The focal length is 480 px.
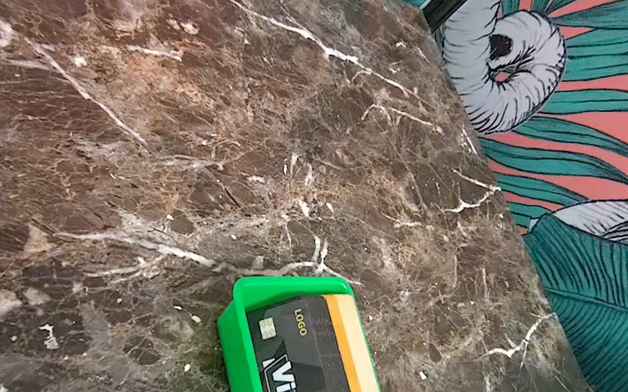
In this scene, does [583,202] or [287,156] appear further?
[583,202]

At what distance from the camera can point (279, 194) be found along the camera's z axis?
385mm

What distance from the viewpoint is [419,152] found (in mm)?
567

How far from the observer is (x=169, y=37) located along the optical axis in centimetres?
38.9

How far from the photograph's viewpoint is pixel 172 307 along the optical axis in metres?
0.280

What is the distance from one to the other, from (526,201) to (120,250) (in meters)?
0.634

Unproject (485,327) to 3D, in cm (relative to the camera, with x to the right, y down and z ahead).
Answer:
(18.0, 13.1, 48.8)

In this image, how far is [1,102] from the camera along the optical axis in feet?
0.907

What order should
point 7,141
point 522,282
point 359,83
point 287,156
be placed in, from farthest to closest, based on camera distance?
1. point 522,282
2. point 359,83
3. point 287,156
4. point 7,141

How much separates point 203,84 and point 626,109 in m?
0.562

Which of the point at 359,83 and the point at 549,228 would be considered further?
the point at 549,228

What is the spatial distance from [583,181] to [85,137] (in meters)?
0.642

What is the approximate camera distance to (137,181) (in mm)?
308

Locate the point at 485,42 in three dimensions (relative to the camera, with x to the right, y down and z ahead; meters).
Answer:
(0.274, -0.223, 0.796)

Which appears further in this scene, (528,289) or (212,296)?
(528,289)

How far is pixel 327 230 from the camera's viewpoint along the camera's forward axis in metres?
0.400

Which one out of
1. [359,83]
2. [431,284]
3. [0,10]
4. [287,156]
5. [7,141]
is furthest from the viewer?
[359,83]

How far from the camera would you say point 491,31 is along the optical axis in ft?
2.591

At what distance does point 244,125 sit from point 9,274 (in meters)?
0.206

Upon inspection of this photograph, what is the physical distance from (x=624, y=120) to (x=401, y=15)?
0.330 meters

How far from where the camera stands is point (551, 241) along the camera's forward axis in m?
0.703

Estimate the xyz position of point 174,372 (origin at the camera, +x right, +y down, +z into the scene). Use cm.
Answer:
(-7.9, 9.4, 26.1)

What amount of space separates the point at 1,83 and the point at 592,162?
685mm
